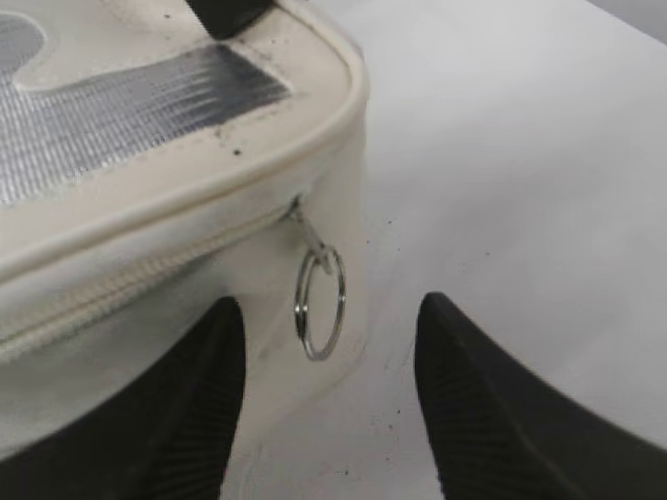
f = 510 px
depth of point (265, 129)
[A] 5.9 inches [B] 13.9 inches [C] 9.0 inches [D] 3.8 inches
D
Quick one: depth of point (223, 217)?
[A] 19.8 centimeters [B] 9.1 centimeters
B
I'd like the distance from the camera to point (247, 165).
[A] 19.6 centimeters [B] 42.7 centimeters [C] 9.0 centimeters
C
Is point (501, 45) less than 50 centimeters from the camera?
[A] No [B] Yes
B
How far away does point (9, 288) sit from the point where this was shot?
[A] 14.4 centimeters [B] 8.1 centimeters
B
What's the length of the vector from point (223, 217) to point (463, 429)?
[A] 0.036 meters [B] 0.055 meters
B
